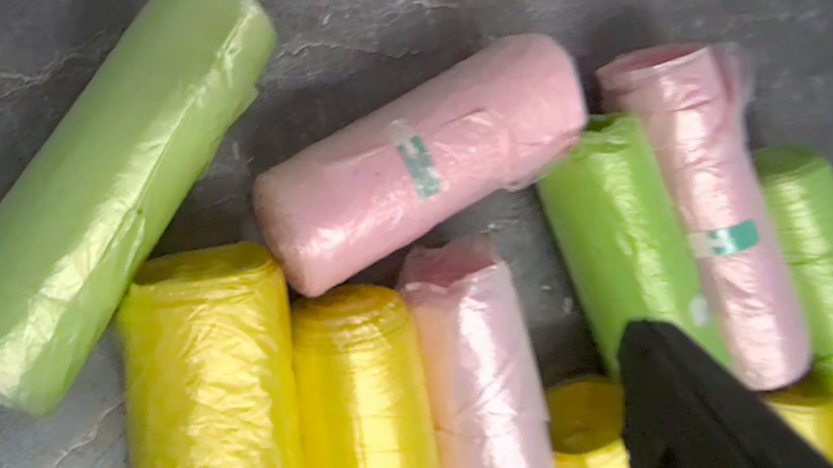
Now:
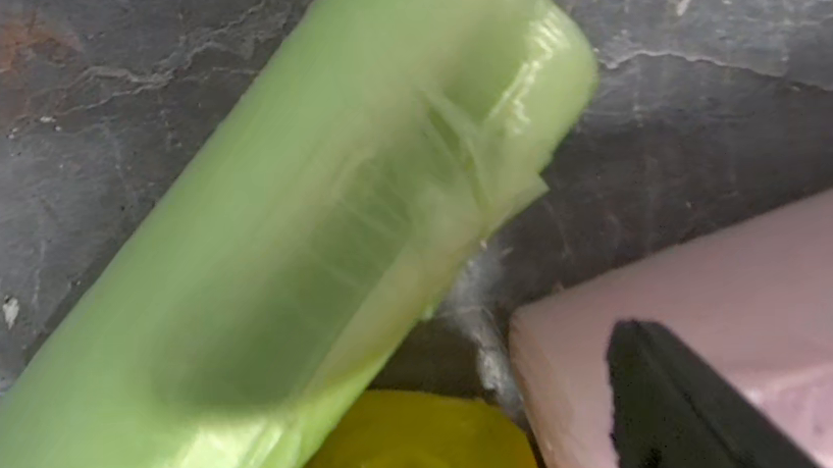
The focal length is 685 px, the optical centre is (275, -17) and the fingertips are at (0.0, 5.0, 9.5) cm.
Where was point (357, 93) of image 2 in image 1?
[162, 50]
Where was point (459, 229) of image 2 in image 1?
[217, 111]
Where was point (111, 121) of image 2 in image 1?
[11, 106]
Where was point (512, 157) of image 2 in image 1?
[238, 65]
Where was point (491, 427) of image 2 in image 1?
[245, 246]
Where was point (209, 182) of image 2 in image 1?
[87, 104]
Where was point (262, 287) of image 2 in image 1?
[121, 145]
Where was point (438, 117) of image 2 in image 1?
[203, 52]
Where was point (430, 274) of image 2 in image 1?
[204, 139]
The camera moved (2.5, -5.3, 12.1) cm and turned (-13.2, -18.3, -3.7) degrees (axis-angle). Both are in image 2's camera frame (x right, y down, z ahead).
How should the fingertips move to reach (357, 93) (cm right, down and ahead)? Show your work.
Same point in image 1: (162, 50)
Lens distortion: small
Corrected for the turn = (162, 50) rotated by (13.2, 18.3, 3.7) degrees = (385, -110)
Shift in y = -110 - 93 = -203 px
Pixels from centre = -110 - (-17) = -93 px
Depth = (focal length * move down - pixels from centre * move ahead) / shift = (685 * (-5.3) - (-93) * 12.1) / (-203) = (-3630.5 - (-1125.3)) / (-203) = -2505.2 / (-203) = 12.3 cm
Right of the camera = (x - centre x) * depth / focal length = (357 - 275) * 12.3 / 685 = 1.5 cm
Down from the camera = (y - centre y) * depth / focal length = (93 - (-17)) * 12.3 / 685 = 2.0 cm
Offset = (right, down, depth) - fingertips = (1.5, 2.0, 12.3) - (0.0, 5.0, 9.5) = (1.5, -3.0, 2.8) cm
Between the fingers? no
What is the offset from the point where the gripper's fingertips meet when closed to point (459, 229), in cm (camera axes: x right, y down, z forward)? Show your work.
Same point in image 1: (217, 111)
Lens distortion: small
Corrected for the turn = (217, 111) rotated by (13.2, 18.3, 3.7) degrees = (436, -45)
Shift in y = -45 - 229 = -274 px
Pixels from centre = -45 - (-17) = -28 px
Depth = (focal length * move down - pixels from centre * move ahead) / shift = (685 * (-5.3) - (-28) * 12.1) / (-274) = (-3630.5 - (-338.8)) / (-274) = -3291.7 / (-274) = 12.0 cm
Right of the camera ≈ 3.2 cm
Down from the camera ≈ 4.1 cm
Offset = (right, down, depth) - fingertips = (3.2, 4.1, 12.0) - (0.0, 5.0, 9.5) = (3.2, -0.9, 2.5) cm
Between the fingers? no
